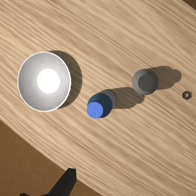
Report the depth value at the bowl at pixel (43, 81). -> The camera is 54.9 cm from the bowl at pixel (43, 81).
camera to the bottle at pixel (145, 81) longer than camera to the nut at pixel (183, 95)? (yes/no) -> no
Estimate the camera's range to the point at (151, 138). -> Roughly 51.9 cm from the viewpoint.
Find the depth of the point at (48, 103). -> About 53.7 cm from the camera.
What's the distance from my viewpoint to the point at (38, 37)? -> It's 54.2 cm away.
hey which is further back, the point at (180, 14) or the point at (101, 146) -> The point at (101, 146) is the more distant one.
